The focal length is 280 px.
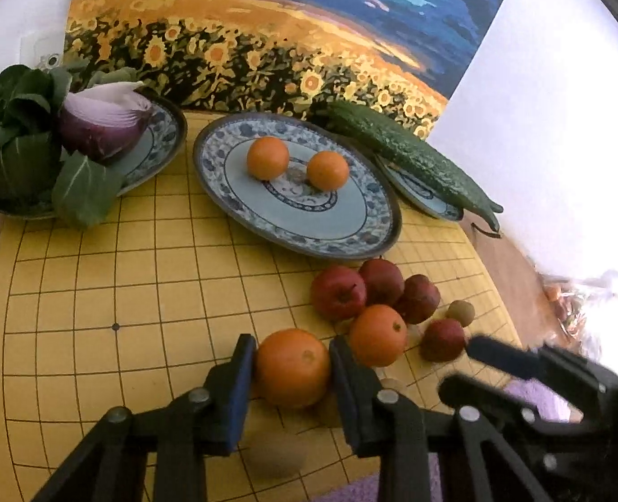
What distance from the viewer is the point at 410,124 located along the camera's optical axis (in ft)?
1.19

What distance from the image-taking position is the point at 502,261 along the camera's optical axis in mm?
360

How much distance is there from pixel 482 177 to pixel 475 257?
20.8 cm

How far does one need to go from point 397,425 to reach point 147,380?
10.4cm

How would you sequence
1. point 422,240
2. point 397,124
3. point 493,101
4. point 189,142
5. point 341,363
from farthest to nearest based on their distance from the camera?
1. point 493,101
2. point 397,124
3. point 422,240
4. point 189,142
5. point 341,363

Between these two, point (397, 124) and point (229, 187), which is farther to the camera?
point (397, 124)

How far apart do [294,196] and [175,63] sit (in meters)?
0.19

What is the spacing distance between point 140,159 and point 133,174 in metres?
0.02

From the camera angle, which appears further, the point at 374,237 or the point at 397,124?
the point at 397,124

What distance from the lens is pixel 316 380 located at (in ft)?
0.33

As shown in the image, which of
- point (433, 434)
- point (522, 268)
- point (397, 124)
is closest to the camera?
point (433, 434)

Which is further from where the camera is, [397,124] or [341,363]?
[397,124]

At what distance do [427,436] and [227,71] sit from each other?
0.32 m

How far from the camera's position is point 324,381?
0.337ft

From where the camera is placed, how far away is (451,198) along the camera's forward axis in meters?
0.31

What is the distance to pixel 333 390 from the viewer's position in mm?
110

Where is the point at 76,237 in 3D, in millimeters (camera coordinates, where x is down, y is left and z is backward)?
(-11, 135, -119)

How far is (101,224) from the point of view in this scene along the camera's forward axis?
0.430 ft

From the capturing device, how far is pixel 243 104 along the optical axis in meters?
0.27

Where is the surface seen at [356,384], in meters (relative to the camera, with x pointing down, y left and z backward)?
(0.043, -0.016, -0.082)

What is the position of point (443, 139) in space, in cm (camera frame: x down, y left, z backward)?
(-19.5, -23.4, -41.0)

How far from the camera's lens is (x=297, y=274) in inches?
6.70

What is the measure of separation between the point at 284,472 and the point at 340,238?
0.498 ft
